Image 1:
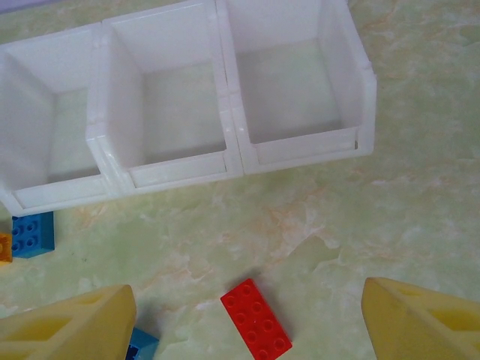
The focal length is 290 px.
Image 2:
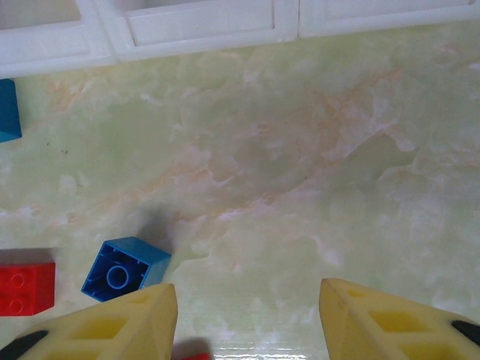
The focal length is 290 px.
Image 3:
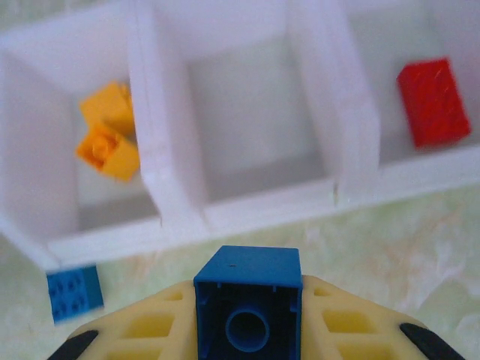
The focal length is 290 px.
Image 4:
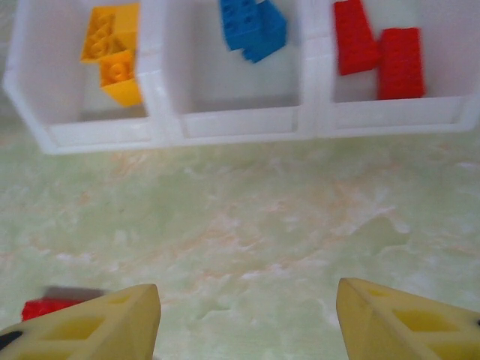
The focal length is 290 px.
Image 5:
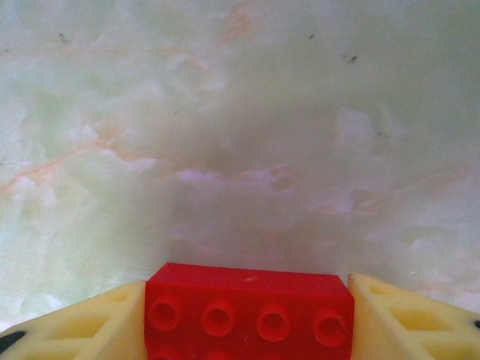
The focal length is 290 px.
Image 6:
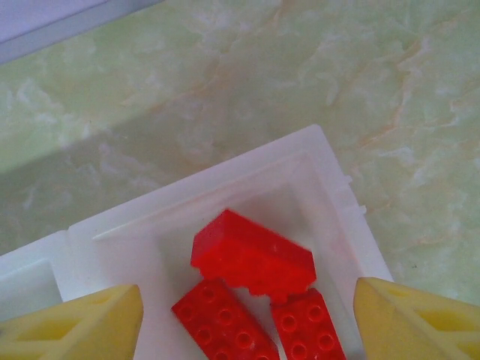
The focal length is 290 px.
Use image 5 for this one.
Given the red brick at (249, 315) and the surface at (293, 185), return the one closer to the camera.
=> The red brick at (249, 315).
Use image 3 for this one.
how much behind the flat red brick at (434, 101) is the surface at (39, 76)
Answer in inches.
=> 1.4 inches.
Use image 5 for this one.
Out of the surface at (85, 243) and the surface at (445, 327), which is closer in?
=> The surface at (445, 327).
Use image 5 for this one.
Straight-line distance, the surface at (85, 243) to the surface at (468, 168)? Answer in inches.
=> 5.6 inches.
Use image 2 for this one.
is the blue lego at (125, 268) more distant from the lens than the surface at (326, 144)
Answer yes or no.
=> No.
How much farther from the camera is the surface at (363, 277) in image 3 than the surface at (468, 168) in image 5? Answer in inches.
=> 4.6 inches.
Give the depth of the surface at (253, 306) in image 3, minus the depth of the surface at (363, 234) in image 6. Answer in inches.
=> -1.6 inches.
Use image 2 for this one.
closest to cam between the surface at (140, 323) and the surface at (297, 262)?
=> The surface at (140, 323).
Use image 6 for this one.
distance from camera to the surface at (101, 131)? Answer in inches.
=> 8.6 inches.
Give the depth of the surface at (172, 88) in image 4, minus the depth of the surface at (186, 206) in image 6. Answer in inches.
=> 3.6 inches.
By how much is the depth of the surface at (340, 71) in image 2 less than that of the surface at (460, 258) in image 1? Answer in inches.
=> 1.6 inches.
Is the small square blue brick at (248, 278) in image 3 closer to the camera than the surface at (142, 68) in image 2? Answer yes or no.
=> Yes.
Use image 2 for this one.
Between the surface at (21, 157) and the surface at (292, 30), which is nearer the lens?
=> The surface at (292, 30).
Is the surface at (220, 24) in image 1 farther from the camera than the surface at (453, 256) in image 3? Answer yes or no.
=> Yes.
